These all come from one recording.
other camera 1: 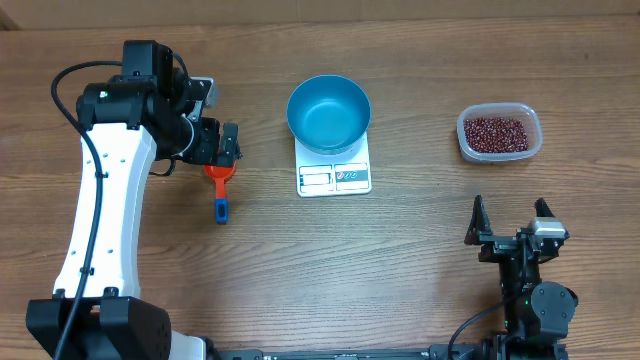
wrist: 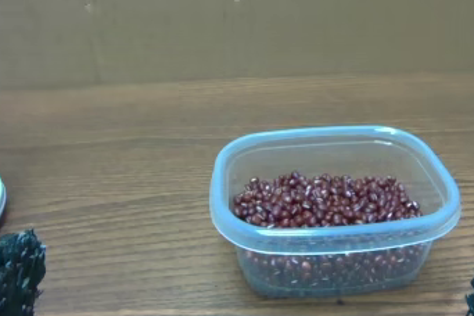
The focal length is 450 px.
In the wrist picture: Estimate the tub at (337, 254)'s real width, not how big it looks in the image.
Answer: about 5.9 inches
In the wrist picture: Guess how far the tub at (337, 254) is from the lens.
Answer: about 10.0 inches
